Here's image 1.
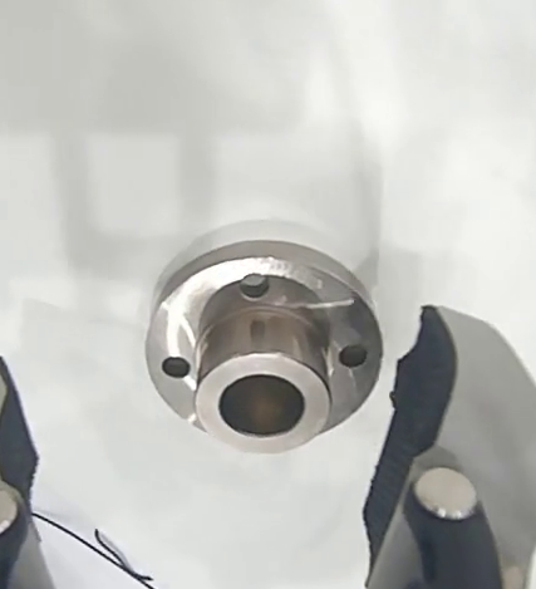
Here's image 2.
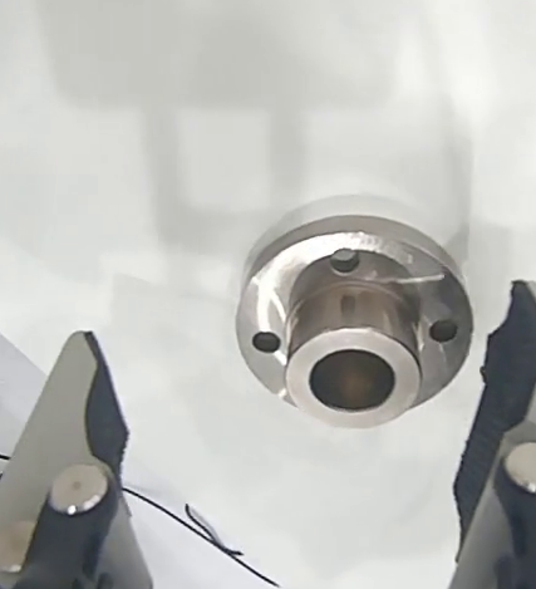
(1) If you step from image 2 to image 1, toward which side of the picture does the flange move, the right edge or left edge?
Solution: left edge
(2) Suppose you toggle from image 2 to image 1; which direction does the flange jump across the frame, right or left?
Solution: left
